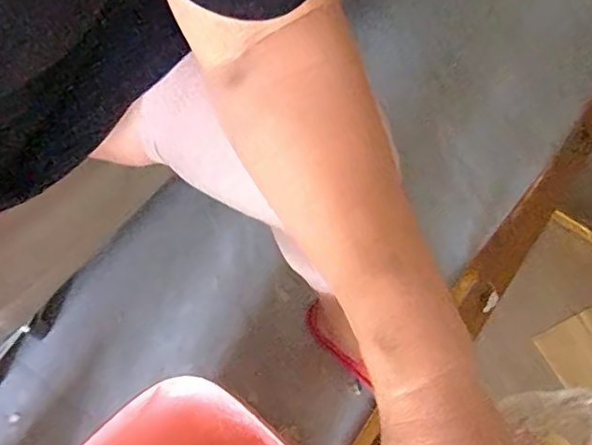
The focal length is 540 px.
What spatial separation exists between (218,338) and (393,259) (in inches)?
22.34

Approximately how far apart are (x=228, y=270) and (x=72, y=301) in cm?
22.2

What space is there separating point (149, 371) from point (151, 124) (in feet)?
1.533

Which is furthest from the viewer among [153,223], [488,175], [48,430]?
[488,175]

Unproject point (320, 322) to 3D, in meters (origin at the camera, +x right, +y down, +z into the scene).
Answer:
(0.035, 0.141, 0.752)

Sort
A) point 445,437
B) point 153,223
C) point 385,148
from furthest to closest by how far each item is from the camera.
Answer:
point 153,223 > point 385,148 > point 445,437

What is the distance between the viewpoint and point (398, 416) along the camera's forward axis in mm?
228

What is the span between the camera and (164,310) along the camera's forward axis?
0.790 meters

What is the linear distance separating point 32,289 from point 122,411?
247 mm

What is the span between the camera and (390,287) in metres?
0.248

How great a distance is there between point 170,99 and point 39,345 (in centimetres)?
52.1

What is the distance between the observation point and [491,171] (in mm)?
921

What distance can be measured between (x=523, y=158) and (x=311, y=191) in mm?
699

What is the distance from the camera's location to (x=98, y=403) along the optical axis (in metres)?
0.742

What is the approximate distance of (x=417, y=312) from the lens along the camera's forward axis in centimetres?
24.4

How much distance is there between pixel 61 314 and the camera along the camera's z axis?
2.530 feet

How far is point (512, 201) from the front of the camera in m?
0.881

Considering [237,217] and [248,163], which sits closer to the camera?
[248,163]

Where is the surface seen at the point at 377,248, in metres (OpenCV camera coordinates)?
(0.039, 0.013, 0.258)

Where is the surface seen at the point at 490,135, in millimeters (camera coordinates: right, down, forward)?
(334, -146, 935)

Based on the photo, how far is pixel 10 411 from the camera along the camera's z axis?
2.371ft

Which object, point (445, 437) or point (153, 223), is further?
point (153, 223)

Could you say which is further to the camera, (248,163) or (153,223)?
(153,223)
